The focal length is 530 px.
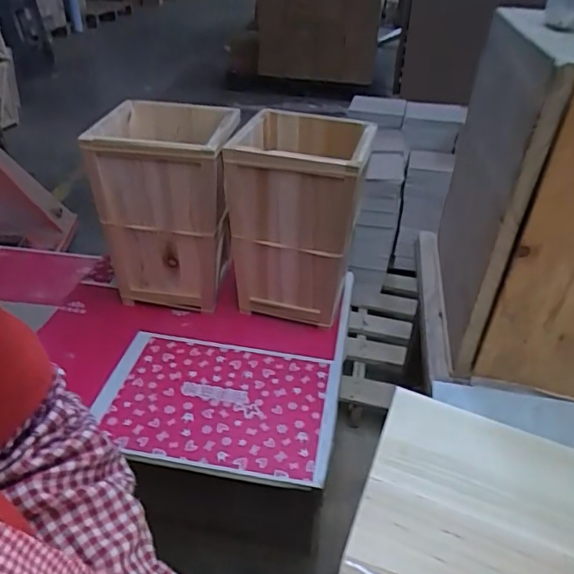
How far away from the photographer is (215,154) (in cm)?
90.5

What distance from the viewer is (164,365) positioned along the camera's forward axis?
1012 millimetres

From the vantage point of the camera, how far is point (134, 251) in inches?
42.46

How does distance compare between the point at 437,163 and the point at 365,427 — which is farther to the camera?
the point at 437,163

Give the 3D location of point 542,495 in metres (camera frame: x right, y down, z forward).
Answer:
(0.233, 0.190, 0.479)

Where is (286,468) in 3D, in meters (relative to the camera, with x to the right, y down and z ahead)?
(-0.001, 0.287, 0.830)

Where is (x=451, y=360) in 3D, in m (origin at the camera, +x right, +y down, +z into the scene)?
(0.204, 0.091, 0.650)

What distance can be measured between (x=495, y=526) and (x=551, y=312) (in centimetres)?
23.1

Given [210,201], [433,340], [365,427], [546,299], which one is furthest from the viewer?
[365,427]

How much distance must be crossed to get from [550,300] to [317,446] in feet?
1.54

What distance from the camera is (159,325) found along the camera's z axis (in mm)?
1105

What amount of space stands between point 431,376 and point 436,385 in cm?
2.6

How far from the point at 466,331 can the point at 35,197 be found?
190.4cm

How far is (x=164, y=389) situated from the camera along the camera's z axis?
0.96 meters

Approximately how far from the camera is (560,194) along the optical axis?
492 mm

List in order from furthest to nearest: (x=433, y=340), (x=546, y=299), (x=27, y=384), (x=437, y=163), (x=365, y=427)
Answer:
(x=437, y=163) → (x=365, y=427) → (x=433, y=340) → (x=546, y=299) → (x=27, y=384)

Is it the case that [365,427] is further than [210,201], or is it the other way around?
[365,427]

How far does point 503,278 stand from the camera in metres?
0.55

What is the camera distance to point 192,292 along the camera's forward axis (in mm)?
1116

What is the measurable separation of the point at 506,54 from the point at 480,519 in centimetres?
51.4

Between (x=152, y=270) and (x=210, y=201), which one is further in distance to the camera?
(x=152, y=270)

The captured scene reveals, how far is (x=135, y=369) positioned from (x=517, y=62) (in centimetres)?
80.2

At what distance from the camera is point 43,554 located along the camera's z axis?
0.682 ft
